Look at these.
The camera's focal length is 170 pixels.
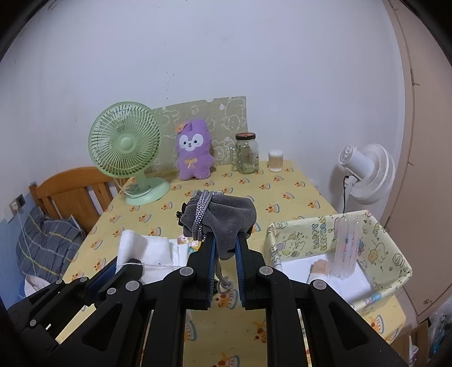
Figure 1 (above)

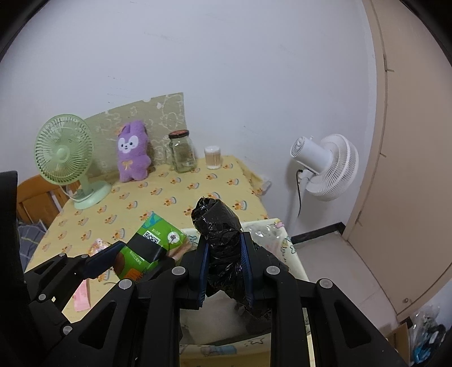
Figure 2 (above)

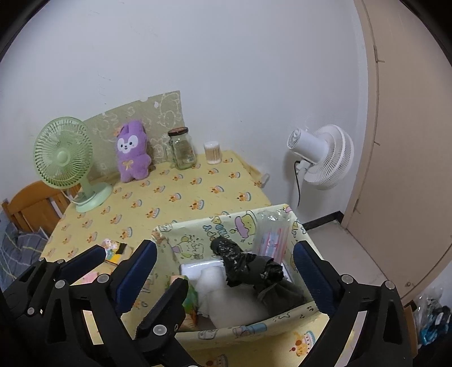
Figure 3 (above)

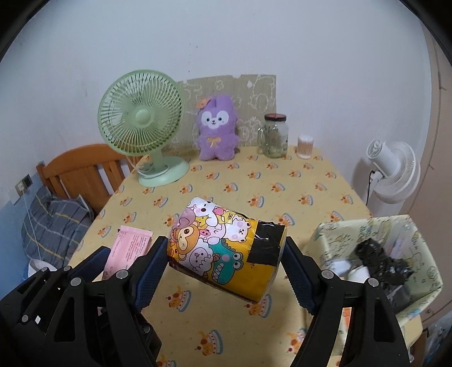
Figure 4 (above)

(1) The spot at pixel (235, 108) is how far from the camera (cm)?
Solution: 57.6
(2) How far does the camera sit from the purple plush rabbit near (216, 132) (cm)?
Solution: 52.8
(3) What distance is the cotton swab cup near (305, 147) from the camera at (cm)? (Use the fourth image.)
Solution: 52.5
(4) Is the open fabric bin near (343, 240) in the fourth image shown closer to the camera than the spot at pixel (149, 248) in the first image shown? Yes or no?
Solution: no
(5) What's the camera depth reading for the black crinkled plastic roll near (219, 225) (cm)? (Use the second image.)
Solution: 10.4
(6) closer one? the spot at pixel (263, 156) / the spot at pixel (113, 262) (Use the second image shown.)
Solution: spot at pixel (113, 262)
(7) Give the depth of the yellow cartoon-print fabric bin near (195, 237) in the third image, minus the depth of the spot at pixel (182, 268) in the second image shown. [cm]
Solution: 16.2
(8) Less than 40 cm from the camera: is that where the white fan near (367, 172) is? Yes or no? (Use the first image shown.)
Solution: no
